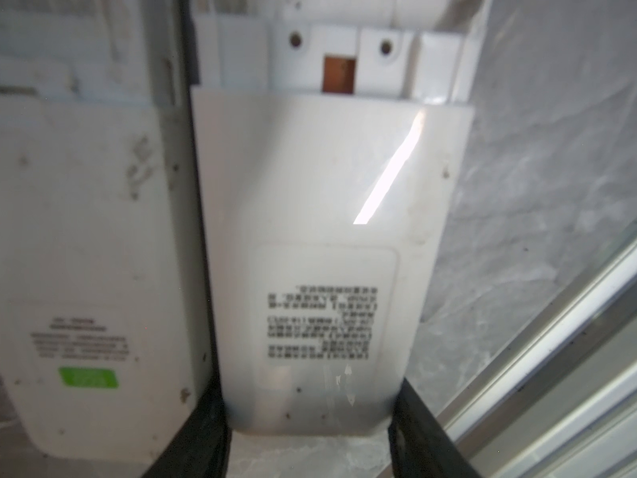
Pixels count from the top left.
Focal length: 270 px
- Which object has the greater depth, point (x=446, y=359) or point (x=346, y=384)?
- Point (x=446, y=359).
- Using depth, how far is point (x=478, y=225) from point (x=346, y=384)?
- Approx. 5 cm.
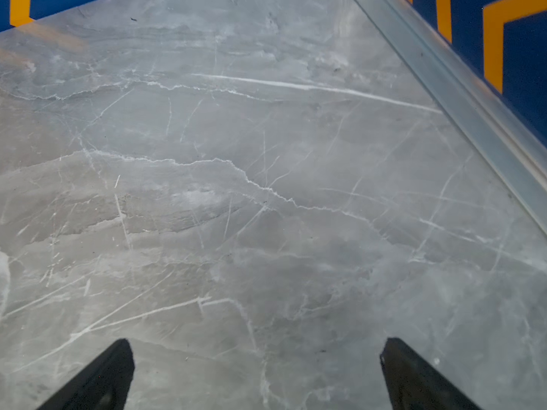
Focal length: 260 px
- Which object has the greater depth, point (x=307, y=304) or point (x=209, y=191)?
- Point (x=209, y=191).
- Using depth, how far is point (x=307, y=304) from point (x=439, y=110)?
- Approx. 18 cm.
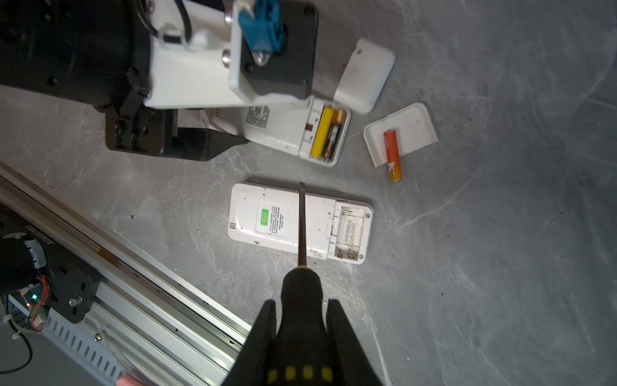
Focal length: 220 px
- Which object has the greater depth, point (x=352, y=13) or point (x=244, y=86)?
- Point (x=352, y=13).
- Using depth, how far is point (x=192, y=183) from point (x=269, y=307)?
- Approx. 20 cm.
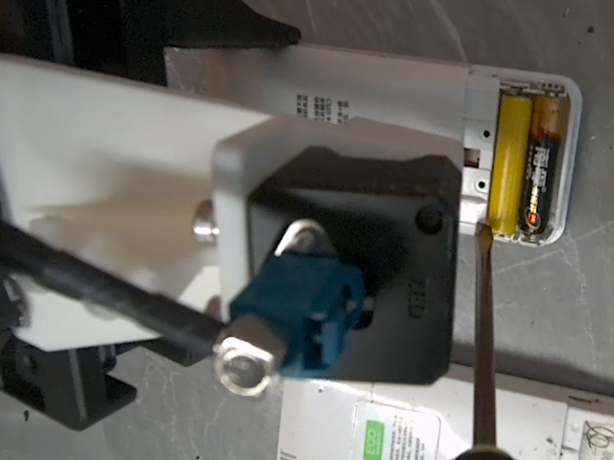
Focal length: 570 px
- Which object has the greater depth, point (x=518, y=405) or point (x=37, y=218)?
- Point (x=518, y=405).
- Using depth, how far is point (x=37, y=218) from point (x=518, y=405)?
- Approx. 14 cm.
